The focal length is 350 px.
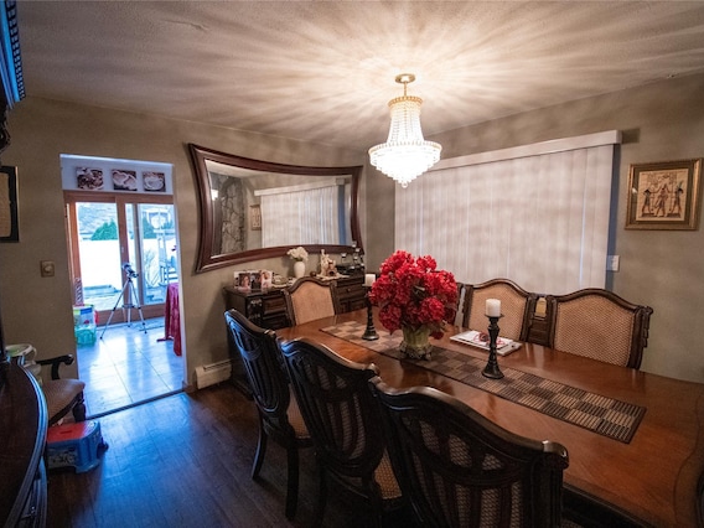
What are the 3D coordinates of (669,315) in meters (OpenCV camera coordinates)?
(2.22, 0.36, 2.47)

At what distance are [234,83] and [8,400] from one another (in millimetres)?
1972

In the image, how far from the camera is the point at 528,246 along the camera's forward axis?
307 cm

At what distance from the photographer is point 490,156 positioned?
10.5ft

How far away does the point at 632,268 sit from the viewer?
103 inches

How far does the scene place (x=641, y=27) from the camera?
1703 millimetres

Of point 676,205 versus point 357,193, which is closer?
point 676,205

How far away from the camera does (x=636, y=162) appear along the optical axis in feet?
8.34

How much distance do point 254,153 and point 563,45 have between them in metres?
2.63

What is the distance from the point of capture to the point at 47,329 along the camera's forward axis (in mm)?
2548

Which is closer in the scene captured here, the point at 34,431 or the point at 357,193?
the point at 34,431

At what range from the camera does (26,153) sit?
2.41 meters

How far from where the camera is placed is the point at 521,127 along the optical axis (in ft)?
10.1

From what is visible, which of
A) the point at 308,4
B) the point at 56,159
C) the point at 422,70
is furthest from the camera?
the point at 56,159

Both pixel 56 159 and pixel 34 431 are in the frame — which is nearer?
pixel 34 431

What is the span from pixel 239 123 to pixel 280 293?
1.56 m

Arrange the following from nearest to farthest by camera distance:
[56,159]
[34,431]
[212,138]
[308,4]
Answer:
[34,431] < [308,4] < [56,159] < [212,138]

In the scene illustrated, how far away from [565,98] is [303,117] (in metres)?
2.08

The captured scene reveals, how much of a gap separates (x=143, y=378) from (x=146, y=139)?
7.34ft

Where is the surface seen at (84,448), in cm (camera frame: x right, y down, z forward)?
(-161, 111, 213)

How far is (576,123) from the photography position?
2.78 meters

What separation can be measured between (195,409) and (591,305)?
2.92 m

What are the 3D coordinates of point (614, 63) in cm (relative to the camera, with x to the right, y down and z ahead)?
(156, -120, 211)
